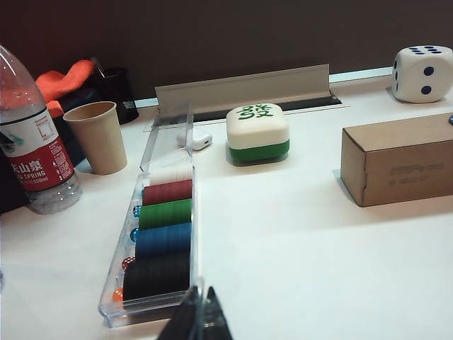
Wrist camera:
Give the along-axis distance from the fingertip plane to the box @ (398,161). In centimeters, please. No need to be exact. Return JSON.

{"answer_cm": 22}

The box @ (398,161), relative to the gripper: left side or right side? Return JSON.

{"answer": "right"}

